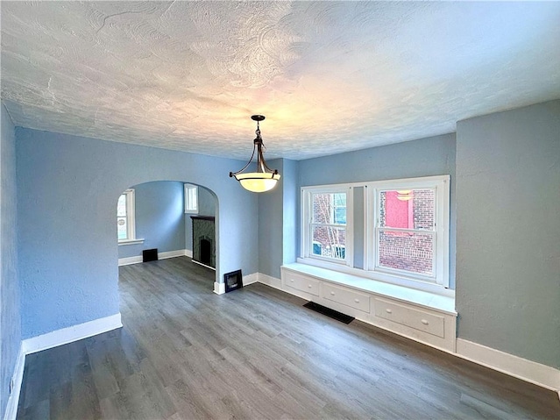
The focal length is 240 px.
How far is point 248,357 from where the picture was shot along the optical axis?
260 cm

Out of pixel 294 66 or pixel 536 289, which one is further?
pixel 536 289

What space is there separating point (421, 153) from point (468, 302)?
1.88 meters

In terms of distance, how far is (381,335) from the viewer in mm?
3003

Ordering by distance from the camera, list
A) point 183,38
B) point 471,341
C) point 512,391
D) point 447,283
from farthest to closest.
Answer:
point 447,283 → point 471,341 → point 512,391 → point 183,38

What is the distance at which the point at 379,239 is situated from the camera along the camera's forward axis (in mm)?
3733

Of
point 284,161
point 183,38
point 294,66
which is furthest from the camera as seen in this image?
point 284,161

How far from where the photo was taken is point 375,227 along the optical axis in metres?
3.74

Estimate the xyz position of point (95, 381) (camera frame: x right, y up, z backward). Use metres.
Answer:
(-1.74, -1.62, -2.26)

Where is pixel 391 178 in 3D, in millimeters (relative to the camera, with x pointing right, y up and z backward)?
(1646, 466, -3524)

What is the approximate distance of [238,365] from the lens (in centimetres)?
248

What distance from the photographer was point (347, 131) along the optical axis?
288cm

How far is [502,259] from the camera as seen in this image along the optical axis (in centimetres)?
231

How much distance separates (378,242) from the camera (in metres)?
3.73

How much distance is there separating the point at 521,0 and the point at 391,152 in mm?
2591

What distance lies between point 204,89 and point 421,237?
10.5 feet

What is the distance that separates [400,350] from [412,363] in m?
0.22

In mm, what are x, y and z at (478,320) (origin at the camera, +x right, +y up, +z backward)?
(2049, -1142, -2464)

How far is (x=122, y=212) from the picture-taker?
6.68 m

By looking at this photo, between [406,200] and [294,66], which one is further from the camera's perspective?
[406,200]

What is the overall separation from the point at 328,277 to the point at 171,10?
3.64m

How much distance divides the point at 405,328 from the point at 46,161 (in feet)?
15.6
